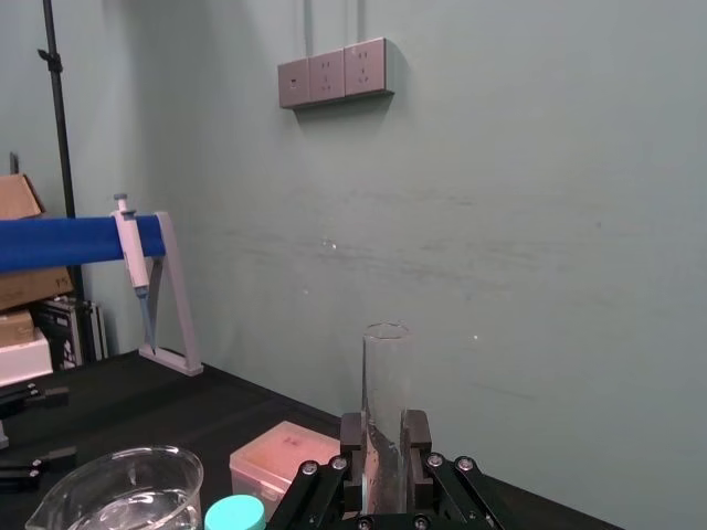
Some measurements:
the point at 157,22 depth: 119 cm.
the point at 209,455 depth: 52 cm.
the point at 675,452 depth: 61 cm.
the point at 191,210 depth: 122 cm.
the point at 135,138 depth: 135 cm.
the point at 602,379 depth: 66 cm.
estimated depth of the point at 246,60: 100 cm.
